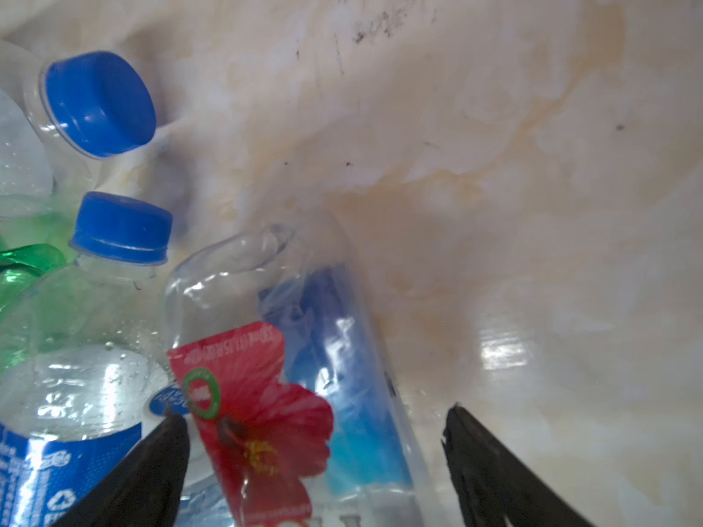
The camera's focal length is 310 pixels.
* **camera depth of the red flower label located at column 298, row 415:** 7.4 centimetres
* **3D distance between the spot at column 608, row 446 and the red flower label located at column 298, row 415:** 11.5 centimetres
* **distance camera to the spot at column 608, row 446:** 12.1 centimetres
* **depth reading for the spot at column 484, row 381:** 12.2 centimetres
